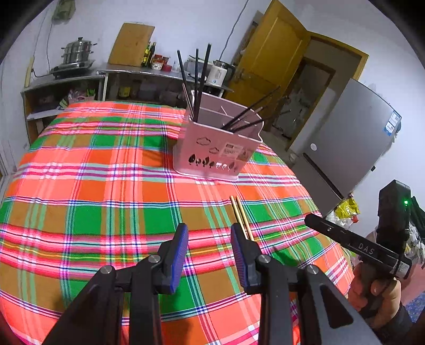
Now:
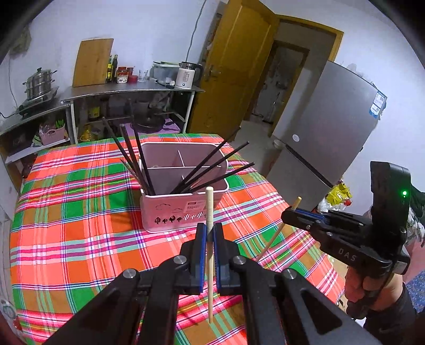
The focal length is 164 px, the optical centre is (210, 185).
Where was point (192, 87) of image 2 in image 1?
[222, 85]
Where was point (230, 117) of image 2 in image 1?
hidden
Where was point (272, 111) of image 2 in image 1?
[292, 127]
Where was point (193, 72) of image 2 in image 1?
[225, 71]
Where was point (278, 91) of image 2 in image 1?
[301, 108]
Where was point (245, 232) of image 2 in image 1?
[268, 196]
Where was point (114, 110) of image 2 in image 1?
[144, 94]
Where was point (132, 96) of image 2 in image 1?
[164, 83]
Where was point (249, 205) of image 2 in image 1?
[272, 178]
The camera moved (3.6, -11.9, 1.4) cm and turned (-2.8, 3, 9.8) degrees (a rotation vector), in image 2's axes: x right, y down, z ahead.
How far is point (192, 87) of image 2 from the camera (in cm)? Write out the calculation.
Match in image 1: (222, 85)
Lens distortion: too large to triangulate
Depth ~ 126.0 cm
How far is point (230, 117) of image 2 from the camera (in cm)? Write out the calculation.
Match in image 1: hidden, so can't triangulate
Depth ~ 191.0 cm
